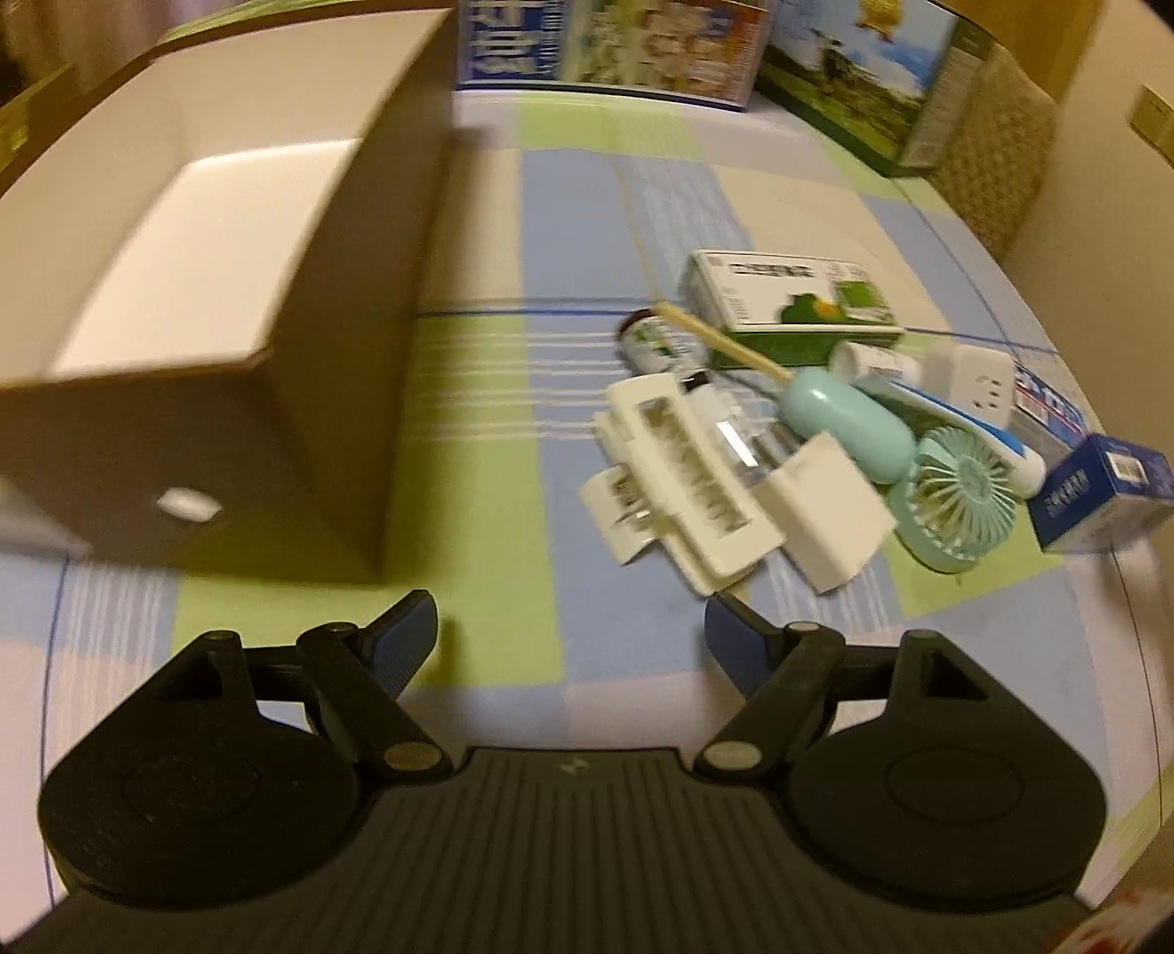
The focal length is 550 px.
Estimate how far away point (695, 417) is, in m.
0.210
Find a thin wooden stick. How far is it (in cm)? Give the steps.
Location: (723, 341)
Edges: (654, 304), (788, 381)
Size in the image = sqrt((788 - 654)**2 + (381 - 304)**2) = 155 px
Real size ~ 7.1 cm
Distance from the camera = focal length * real size / size in the image = 550 * 7.1 / 155 = 25.2 cm
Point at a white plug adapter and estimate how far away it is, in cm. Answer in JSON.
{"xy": [968, 385], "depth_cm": 23.2}
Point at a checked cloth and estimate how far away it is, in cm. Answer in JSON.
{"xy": [484, 411], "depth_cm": 23.1}
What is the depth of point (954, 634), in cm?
19.8
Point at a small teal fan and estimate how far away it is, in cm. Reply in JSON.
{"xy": [961, 506], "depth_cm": 19.5}
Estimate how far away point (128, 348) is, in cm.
22.3
